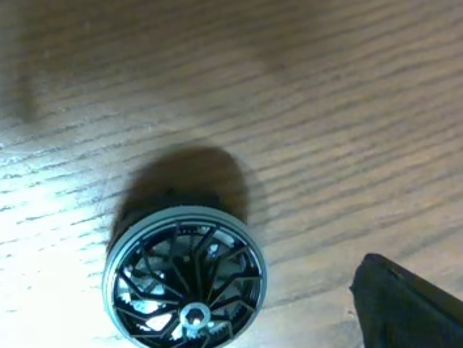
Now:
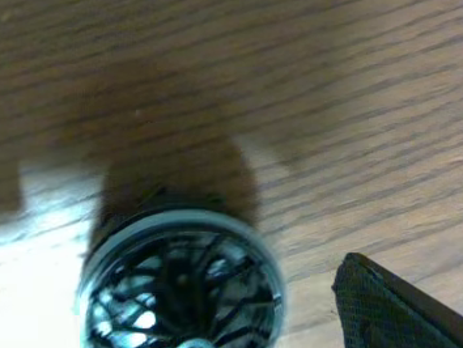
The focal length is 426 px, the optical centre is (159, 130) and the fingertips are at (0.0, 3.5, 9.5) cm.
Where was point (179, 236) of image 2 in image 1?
[184, 225]
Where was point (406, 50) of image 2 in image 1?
[366, 76]
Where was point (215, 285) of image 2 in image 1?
[212, 264]
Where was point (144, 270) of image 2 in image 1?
[158, 252]
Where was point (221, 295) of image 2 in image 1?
[216, 270]
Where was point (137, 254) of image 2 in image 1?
[152, 239]
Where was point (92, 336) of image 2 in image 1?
[116, 303]
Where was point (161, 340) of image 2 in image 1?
[170, 304]
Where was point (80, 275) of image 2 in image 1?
[105, 258]
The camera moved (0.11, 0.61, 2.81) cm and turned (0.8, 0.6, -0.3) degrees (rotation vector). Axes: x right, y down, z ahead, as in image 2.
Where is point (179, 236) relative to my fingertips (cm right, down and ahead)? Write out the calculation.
Same point in image 1: (184, 225)
Lens distortion: small
Corrected for the turn = (184, 225) rotated by (-0.8, -0.6, 0.3) degrees = (179, 231)
Parallax in y = 231 - 236 = -5 px, too small to triangulate
Estimated depth ≈ 10.2 cm
Right of the camera = (x - centre x) * depth / focal length = (179 - 159) * 10.2 / 426 = 0.5 cm
Down from the camera = (y - centre y) * depth / focal length = (236 - 130) * 10.2 / 426 = 2.5 cm
From the fingertips = (right, down, depth) - fingertips = (0.5, 2.5, 10.2) - (0.0, 3.5, 9.5) = (0.5, -1.0, 0.7) cm
Would the fingertips close on that exact spot? maybe
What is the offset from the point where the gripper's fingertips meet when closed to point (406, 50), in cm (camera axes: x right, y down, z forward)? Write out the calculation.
Same point in image 1: (366, 76)
Lens distortion: small
Corrected for the turn = (366, 76) rotated by (-0.8, -0.6, 0.3) degrees = (360, 83)
Parallax in x = 360 - 406 = -46 px
Pixels from centre = 360 - 159 = 201 px
Depth = (focal length * move right - pixels from centre * move ahead) / parallax = (426 * 0.11 - 201 * 2.81) / (-46) = (46.86 - 564.81) / (-46) = -517.95 / (-46) = 11.3 cm
Right of the camera = (x - centre x) * depth / focal length = (406 - 159) * 11.3 / 426 = 6.6 cm
Down from the camera = (y - centre y) * depth / focal length = (50 - 130) * 11.3 / 426 = -2.1 cm
From the fingertips = (right, down, depth) - fingertips = (6.6, -2.1, 11.3) - (0.0, 3.5, 9.5) = (6.6, -5.6, 1.8) cm
Would the fingertips close on that exact spot? no
